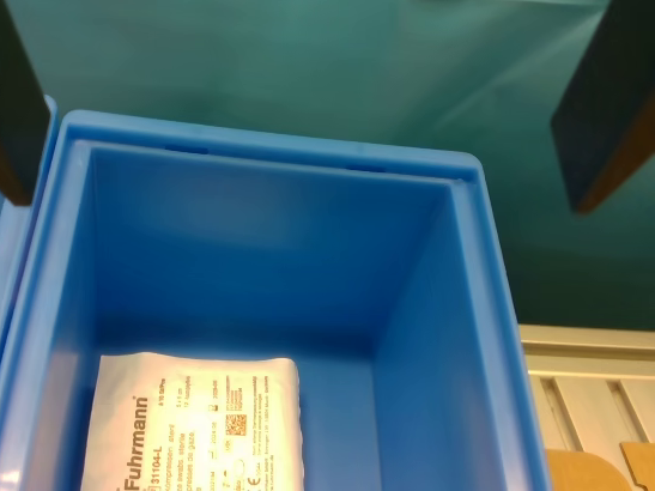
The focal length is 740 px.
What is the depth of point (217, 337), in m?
0.33
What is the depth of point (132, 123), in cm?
25.3
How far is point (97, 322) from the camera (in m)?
0.32
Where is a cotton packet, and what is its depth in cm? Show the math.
Position in the image: (198, 425)
Endpoints: (90, 421), (298, 421)
Size in pixels = 298 - 90 = 208 px
Actual size ≈ 8.0 cm
Distance = focal length · actual size / size in pixels = 740 · 8.0 / 208 = 28.5 cm
